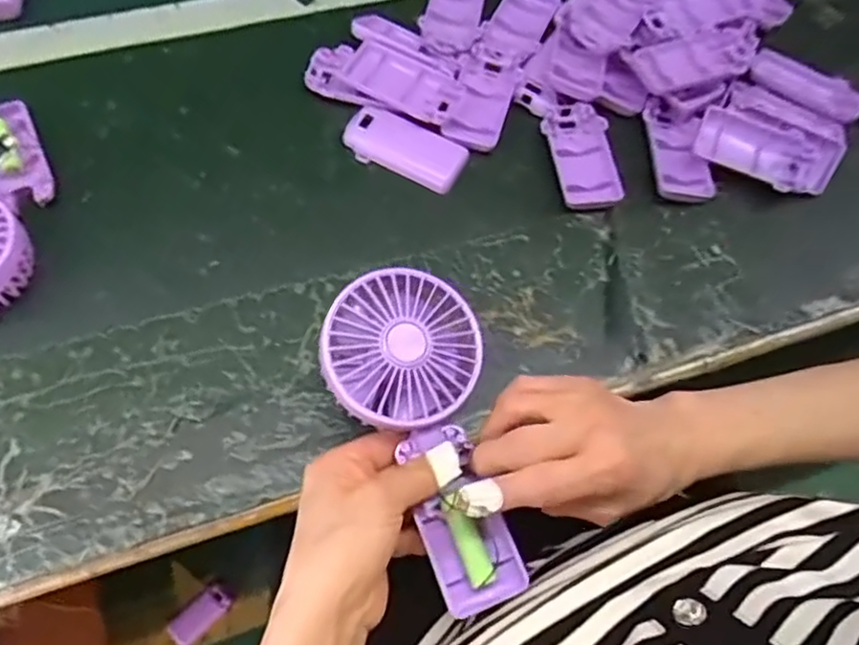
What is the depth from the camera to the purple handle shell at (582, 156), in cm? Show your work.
Edges: (568, 104), (593, 209)
Physical size across the view ≈ 8.4 cm
Apparent size = √((593 − 568)² + (209 − 104)²) = 108 px
Focal length ≈ 680 px
Depth = focal length × physical size / apparent size = 680 × 8.4 / 108 = 52.9 cm
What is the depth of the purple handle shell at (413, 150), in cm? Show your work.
Edges: (347, 122), (459, 175)
Physical size across the view ≈ 9.6 cm
Apparent size = √((459 − 347)² + (175 − 122)²) = 124 px
Depth = focal length × physical size / apparent size = 680 × 9.6 / 124 = 52.6 cm
